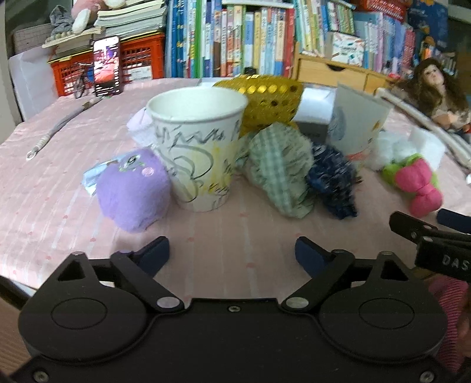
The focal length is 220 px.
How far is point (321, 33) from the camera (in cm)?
52.8
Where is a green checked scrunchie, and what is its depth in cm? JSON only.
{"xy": [280, 171], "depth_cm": 16.2}
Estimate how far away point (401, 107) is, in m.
0.465
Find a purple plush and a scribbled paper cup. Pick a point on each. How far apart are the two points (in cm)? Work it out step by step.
Purple plush: at (132, 191), depth ≈ 15.2 cm
Scribbled paper cup: at (200, 153), depth ≈ 14.4 cm
Offset in the image plane ≈ 5.9 cm
Depth offset = 15.2 − 14.4 = 0.8 cm
Straight-line distance = √(offset in the image plane² + depth offset²) = √(5.9² + 0.8²) = 6.0 cm
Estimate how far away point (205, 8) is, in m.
0.444
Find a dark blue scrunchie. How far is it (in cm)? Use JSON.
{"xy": [333, 180], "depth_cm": 17.1}
